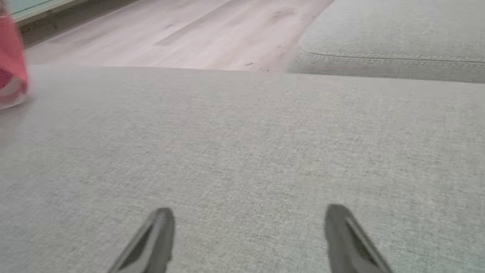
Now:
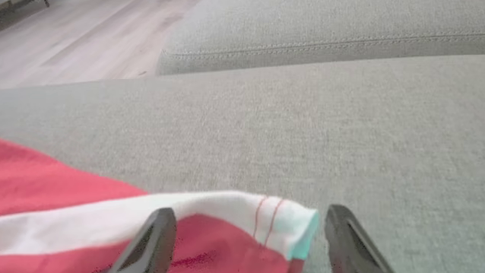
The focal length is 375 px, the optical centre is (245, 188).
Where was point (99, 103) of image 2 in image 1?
[262, 96]
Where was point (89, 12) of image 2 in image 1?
out of view
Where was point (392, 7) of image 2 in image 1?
out of view
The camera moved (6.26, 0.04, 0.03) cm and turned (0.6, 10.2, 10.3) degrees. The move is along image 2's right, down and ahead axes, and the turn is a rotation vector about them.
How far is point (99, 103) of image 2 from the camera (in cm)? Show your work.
Match in image 1: (262, 96)
Lens distortion: small
Without the rotation = (262, 96) rotated by (-0.6, -10.2, -10.3) degrees = (179, 104)
Shift in x = 179 - 99 = 80 px
Pixels from centre = 179 - 245 = -66 px
Depth = (focal length * move right - pixels from centre * move ahead) / shift = (375 * 6.26 - (-66) * 0.03) / 80 = (2347.5 - (-1.98)) / 80 = 2349.48 / 80 = 29.4 cm
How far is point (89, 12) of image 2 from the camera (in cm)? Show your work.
Match in image 1: out of view, so can't triangulate
Depth by eye ~ 229.8 cm
